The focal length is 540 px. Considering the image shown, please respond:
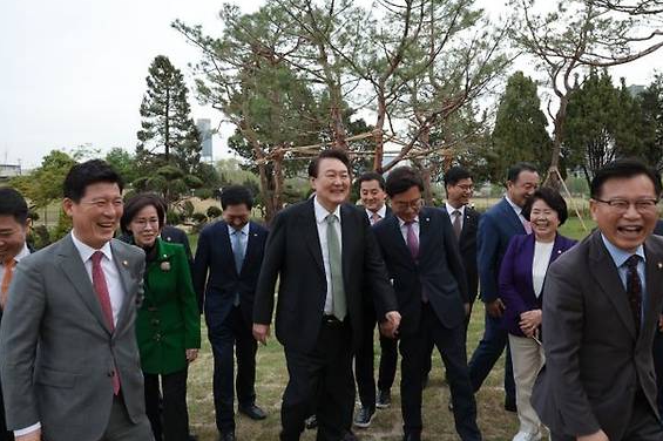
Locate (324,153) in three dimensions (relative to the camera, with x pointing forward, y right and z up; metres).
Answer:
(3.22, -0.04, 0.40)

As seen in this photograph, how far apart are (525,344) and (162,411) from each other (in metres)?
2.38

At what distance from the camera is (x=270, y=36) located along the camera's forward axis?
13.0 m

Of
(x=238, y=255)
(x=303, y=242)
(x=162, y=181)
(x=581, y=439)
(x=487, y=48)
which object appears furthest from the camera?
(x=162, y=181)

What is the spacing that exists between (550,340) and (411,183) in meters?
1.74

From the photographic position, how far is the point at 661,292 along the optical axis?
2.01m

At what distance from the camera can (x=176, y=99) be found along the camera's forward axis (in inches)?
1297

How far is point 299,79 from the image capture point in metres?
12.3

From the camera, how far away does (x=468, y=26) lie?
1132 centimetres

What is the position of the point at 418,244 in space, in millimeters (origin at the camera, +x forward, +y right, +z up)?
(3657, 585, -162)

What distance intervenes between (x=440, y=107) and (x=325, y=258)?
9.45 m

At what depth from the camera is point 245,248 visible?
13.4ft

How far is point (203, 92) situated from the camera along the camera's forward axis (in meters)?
15.7

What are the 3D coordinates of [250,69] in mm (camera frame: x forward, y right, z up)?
(14148, -2107, 3919)

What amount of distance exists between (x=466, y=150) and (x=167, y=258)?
40.8 feet

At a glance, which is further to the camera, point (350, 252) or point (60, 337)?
point (350, 252)

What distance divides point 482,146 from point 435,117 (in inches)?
153

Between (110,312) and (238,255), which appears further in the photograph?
(238,255)

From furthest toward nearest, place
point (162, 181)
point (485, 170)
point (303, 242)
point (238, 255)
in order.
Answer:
1. point (485, 170)
2. point (162, 181)
3. point (238, 255)
4. point (303, 242)

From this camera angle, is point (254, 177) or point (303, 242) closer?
point (303, 242)

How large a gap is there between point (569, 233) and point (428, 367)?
1723 cm

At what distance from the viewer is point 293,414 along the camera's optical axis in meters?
3.18

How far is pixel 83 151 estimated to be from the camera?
3196 centimetres
